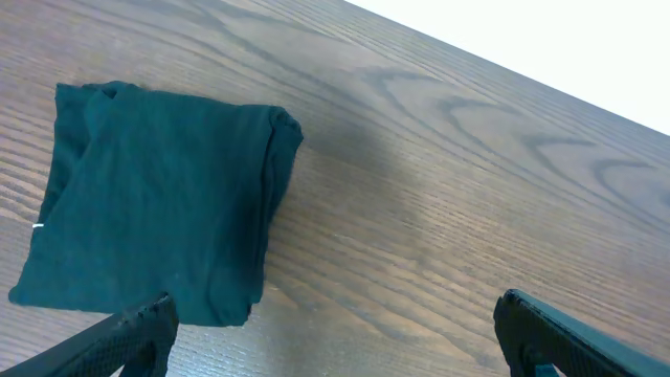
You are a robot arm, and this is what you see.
Q: Quick one: depth of the folded T-shirt seen at (157, 198) (metres)? Number only.
A: 0.256
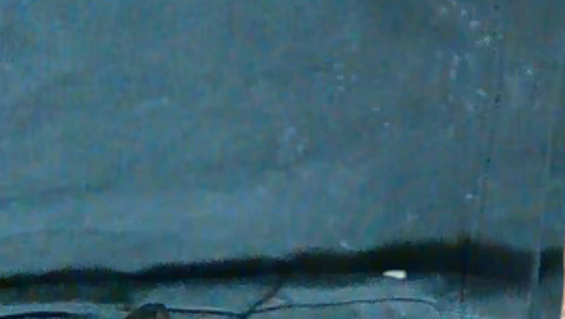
Q: Quick one: depth of the tiny white fleck seen at (396, 274) (metres)? Number only.
A: 0.208
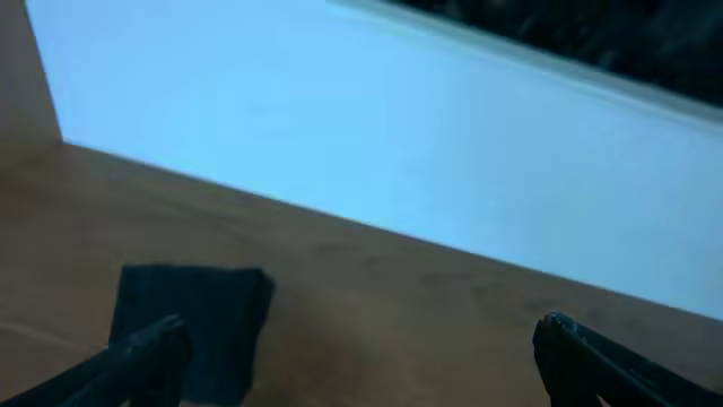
Q: Quick one: depth of the surface at (423, 256) (metres)? Number only.
A: 0.697
